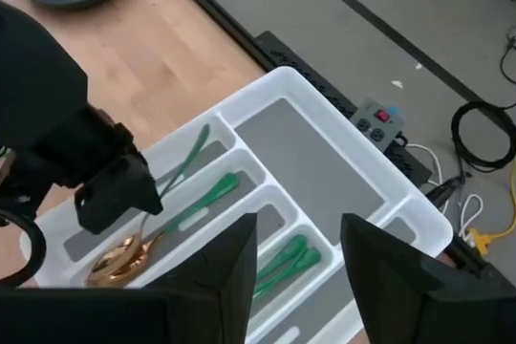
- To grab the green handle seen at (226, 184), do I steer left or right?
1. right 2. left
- 2.
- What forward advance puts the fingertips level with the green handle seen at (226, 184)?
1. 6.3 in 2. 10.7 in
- 2.
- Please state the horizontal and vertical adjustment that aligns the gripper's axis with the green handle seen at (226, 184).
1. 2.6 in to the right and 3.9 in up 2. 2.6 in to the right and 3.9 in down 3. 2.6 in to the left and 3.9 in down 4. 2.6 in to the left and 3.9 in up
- 3.
